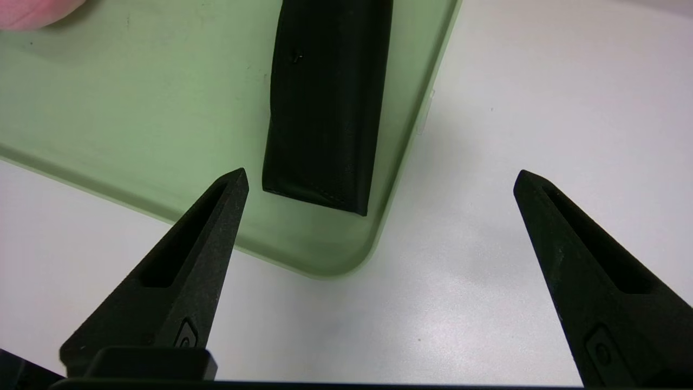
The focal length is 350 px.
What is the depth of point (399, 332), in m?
0.233
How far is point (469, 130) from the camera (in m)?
0.227
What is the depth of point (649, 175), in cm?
21.5
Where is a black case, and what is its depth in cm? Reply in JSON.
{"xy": [325, 103], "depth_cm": 19.6}
